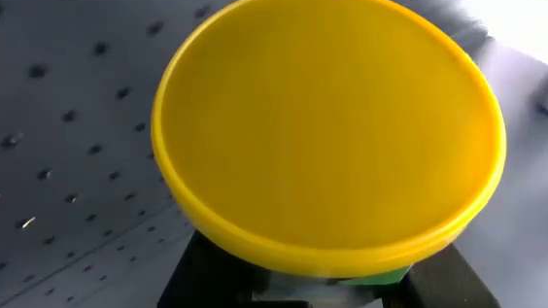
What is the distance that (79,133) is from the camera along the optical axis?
0.610 feet

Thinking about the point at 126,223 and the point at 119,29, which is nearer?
the point at 119,29

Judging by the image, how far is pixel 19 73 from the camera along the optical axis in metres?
0.152

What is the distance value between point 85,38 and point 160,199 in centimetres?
13.3

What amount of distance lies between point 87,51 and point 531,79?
1.658 feet

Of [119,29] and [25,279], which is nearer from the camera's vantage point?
[119,29]

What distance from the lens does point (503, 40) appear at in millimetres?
470

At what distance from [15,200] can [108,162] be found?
0.169 ft

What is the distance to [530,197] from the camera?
11.78 inches

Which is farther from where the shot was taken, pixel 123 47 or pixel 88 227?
pixel 88 227

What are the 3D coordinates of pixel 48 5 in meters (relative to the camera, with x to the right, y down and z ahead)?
(-0.098, -0.065, 0.143)

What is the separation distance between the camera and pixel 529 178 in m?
0.314

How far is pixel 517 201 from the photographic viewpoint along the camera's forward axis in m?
0.297

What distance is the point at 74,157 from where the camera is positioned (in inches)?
7.57

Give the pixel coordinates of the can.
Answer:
(329, 151)

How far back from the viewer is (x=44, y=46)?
152mm

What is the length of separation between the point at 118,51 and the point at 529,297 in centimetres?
33.9

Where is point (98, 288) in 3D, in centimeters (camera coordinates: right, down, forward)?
(-14.3, 11.0, 26.0)
